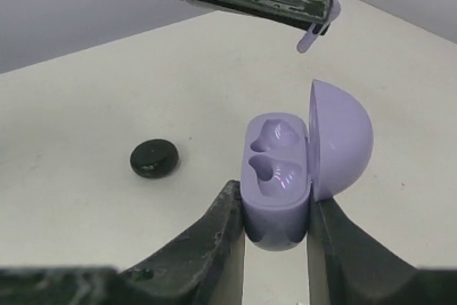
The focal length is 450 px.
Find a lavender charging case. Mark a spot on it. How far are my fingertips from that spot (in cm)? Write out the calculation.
Where the fingertips would meet: pixel (277, 193), depth ≈ 14.9 cm
Lavender charging case: pixel (294, 162), depth ≈ 13.3 cm
Forward = object depth - fingertip depth = 13.3 - 14.9 = -1.6 cm
Right of the fingertips ≈ 0.5 cm
Down from the fingertips ≈ -1.1 cm
Straight-line distance = √(forward² + right² + down²) = √((-1.6)² + 0.5² + (-1.1)²) = 2.0 cm
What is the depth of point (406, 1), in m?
0.748
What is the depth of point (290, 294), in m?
0.351
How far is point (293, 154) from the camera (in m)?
0.136
